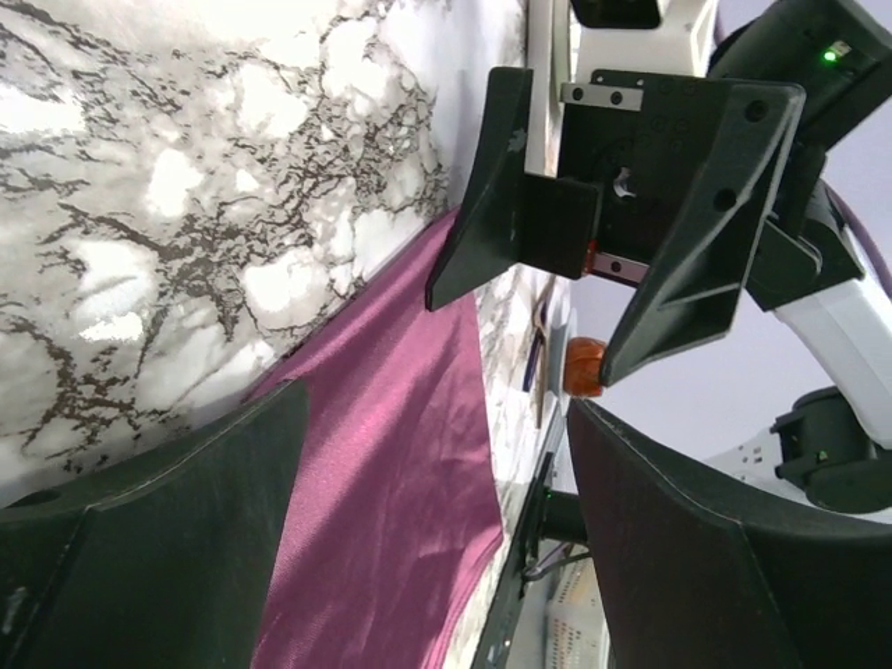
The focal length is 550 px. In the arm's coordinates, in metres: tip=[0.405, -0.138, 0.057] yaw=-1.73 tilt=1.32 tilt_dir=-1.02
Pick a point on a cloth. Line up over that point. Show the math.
Cloth: at (392, 535)
Going straight down, the gripper lands at: (304, 397)
Error right in the picture ≈ 0.069 m
Error up in the picture ≈ -0.084 m
Picture right, in the arm's axes = (cos(yaw), sin(yaw)) = (cos(-1.73), sin(-1.73)) = (-0.159, -0.987)
Picture up, in the arm's axes = (-sin(yaw), cos(yaw)) = (0.987, -0.159)
Move = error right × picture right + error up × picture up = 0.069 × (-0.159, -0.987) + (-0.084) × (0.987, -0.159) = (-0.094, -0.055) m
Goal = tip + move = (0.405, -0.138) + (-0.094, -0.055) = (0.311, -0.193) m
Length of the move = √((-0.094)² + (-0.055)²) = 0.109 m
Lined up already (within 0.02 m)? 0.109 ≥ 0.02, so no
